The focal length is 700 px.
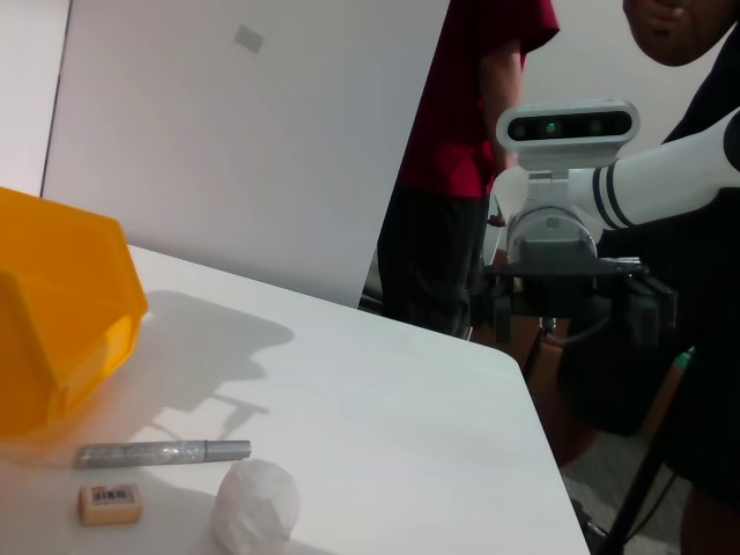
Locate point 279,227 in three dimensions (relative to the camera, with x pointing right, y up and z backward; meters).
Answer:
(-0.101, 0.066, -0.860)

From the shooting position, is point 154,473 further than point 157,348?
No

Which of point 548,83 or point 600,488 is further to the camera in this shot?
point 548,83

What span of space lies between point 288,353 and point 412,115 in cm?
32.1

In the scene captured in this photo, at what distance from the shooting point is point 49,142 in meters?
0.839

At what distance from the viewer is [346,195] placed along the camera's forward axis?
2.779ft

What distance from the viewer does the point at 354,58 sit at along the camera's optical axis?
79.7 centimetres

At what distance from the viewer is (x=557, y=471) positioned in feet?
2.008

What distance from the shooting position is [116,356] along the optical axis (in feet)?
1.673

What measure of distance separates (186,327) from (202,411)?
14.7 cm

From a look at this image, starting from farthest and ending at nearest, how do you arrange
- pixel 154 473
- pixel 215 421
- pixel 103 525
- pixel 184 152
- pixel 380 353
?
pixel 184 152 → pixel 380 353 → pixel 215 421 → pixel 154 473 → pixel 103 525

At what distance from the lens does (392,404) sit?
644mm

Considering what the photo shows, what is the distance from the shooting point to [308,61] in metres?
0.801

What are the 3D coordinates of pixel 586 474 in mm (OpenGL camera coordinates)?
(679, -587, -2146)

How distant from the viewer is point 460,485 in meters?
0.548

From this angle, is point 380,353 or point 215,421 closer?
point 215,421

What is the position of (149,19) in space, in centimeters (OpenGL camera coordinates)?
(-23.8, 29.4, -79.7)

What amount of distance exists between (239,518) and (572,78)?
2649 millimetres

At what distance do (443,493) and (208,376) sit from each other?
21.7 centimetres

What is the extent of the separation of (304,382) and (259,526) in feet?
0.751

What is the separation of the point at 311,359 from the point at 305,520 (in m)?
0.244

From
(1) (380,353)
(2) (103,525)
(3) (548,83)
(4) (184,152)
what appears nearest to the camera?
(2) (103,525)

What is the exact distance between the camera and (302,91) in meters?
0.810
